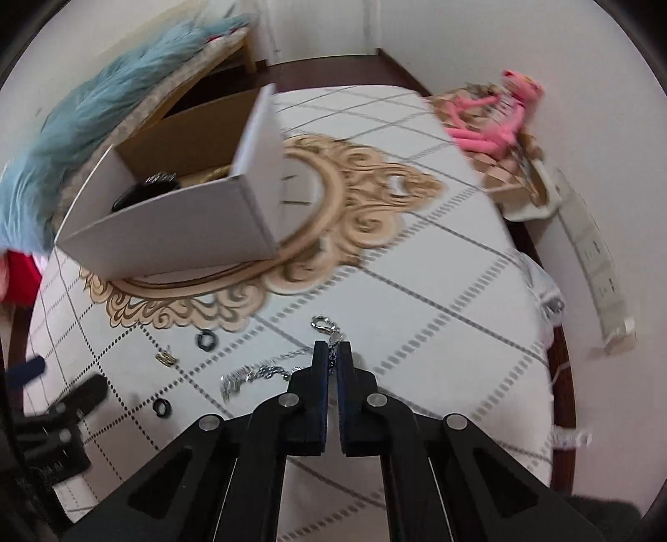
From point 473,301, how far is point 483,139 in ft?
2.131

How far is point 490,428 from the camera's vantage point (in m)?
0.106

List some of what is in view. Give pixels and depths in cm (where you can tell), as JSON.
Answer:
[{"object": "table", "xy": [438, 259], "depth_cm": 15.4}, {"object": "silver chain", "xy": [259, 373]}]

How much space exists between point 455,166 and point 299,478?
0.841ft

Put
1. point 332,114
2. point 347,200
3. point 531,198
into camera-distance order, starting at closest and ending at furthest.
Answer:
point 347,200 < point 332,114 < point 531,198

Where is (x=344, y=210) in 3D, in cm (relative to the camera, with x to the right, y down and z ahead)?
(0.9, -5.2, 17.7)

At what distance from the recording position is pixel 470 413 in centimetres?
11.2

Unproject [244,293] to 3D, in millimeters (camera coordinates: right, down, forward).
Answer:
(-54, 6, 154)

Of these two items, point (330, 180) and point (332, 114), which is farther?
point (332, 114)

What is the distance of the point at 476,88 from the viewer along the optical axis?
1.792ft

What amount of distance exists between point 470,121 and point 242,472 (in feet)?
2.867

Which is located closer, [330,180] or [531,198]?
[330,180]

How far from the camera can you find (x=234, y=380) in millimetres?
131

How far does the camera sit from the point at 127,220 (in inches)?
4.28

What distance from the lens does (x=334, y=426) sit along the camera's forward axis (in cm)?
11.7

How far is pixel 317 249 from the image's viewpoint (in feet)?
0.538

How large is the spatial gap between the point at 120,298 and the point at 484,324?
270mm

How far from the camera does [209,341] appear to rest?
0.142 m
